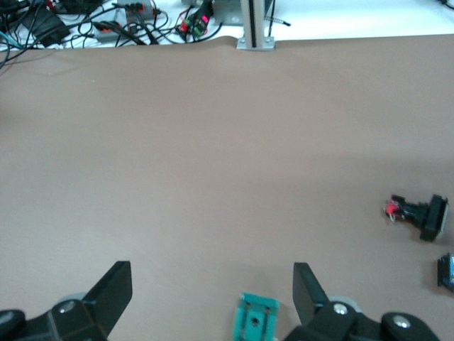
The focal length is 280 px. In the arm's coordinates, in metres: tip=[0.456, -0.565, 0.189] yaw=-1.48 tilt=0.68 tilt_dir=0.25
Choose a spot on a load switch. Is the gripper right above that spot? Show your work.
Load switch: at (255, 320)
Where the gripper would land: (239, 309)
Offset right in the picture ~ 0.017 m
Offset up in the picture ~ -0.011 m
Picture right, in the arm's axes = (cos(yaw), sin(yaw)) = (cos(-1.48), sin(-1.48)) = (0.091, -0.996)
Picture up, in the arm's axes = (-sin(yaw), cos(yaw)) = (0.996, 0.091)
Move = offset right * picture right + offset up * picture up = 0.017 * (0.091, -0.996) + (-0.011) * (0.996, 0.091) = (-0.009, -0.018) m
New position = tip + move = (0.456, -0.565) + (-0.009, -0.018) = (0.447, -0.583) m
Length of the move = sqrt((-0.009)**2 + (-0.018)**2) = 0.02012 m
Lined up (within 0.02 m)? 0.02012 >= 0.02, so no
